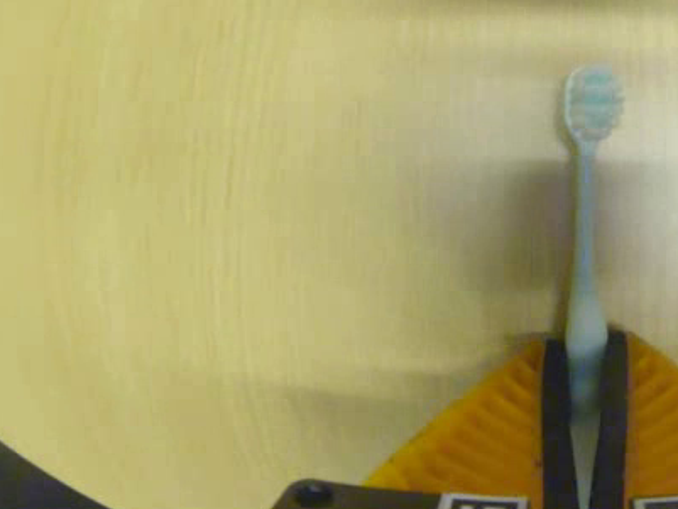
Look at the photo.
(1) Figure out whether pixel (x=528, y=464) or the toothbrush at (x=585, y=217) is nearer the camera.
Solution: pixel (x=528, y=464)
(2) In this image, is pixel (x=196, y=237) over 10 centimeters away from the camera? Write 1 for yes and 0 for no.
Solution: 1
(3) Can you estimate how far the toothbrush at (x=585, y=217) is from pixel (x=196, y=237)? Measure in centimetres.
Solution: 12.1
